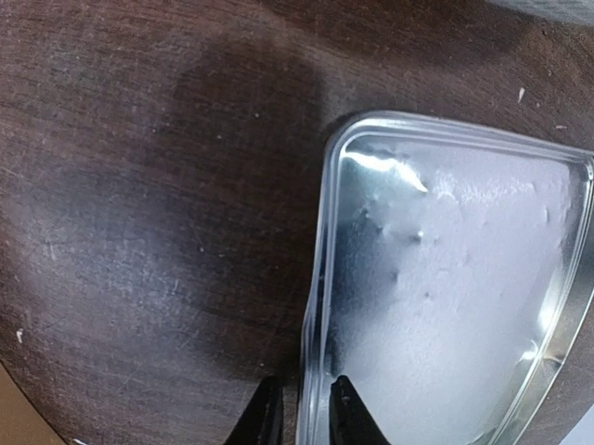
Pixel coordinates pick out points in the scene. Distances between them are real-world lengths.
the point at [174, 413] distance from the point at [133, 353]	32 mm
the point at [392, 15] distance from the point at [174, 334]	110 mm
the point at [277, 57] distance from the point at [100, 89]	46 mm
